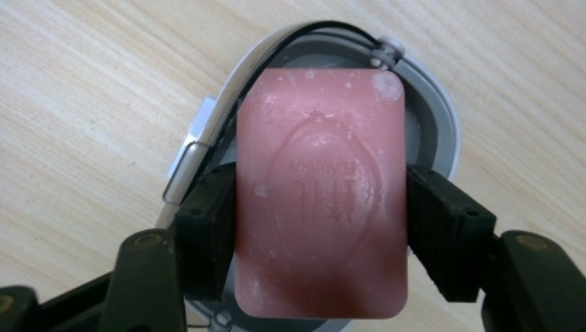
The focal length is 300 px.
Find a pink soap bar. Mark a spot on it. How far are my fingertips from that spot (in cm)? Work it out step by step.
Where the fingertips would meet: at (316, 188), depth ~ 11.2 cm
Pink soap bar: at (322, 227), depth ~ 8.4 cm
Ahead = object depth - fingertip depth = 8.4 - 11.2 = -2.8 cm
Right of the fingertips ~ 0.0 cm
Down from the fingertips ~ 0.9 cm
Straight-line distance = sqrt(ahead**2 + right**2 + down**2) = sqrt((-2.8)**2 + 0.0**2 + 0.9**2) = 2.9 cm
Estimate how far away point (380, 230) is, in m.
0.09
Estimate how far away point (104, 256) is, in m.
0.17
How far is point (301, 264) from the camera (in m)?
0.09
